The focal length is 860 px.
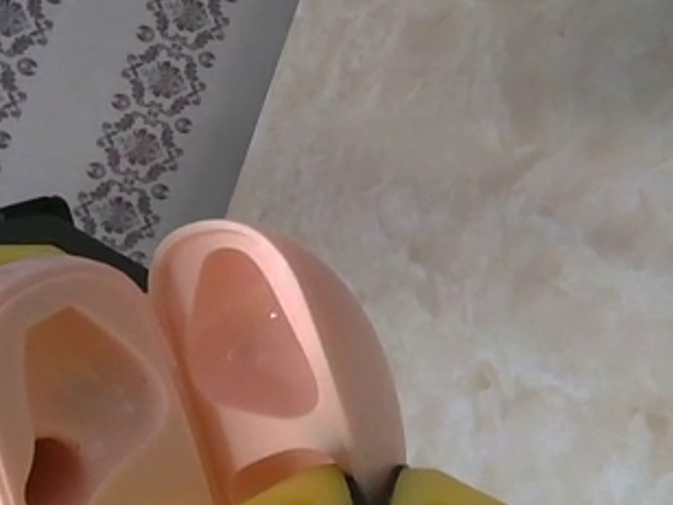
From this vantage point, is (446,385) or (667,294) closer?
(667,294)

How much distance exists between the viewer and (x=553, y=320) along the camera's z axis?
1.153ft

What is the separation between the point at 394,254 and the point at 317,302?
38.3 centimetres

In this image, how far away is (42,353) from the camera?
0.096 meters

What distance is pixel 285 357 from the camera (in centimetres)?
9.5

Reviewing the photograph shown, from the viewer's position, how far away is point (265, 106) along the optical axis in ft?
2.279

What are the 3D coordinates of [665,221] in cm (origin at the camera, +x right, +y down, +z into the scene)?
(12.2, -1.1, 31.5)

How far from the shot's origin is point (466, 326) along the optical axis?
40.0 cm

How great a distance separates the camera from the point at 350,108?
56.5cm

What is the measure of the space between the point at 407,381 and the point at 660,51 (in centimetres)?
19.5

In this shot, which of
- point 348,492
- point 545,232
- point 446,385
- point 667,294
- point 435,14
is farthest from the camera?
point 435,14

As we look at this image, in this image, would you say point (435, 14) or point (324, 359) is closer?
point (324, 359)

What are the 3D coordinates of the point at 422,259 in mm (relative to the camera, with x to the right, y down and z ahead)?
(45, 3, 444)

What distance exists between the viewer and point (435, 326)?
0.420 metres

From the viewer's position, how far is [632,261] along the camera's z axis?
0.323 m

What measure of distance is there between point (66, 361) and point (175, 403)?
1.3 centimetres
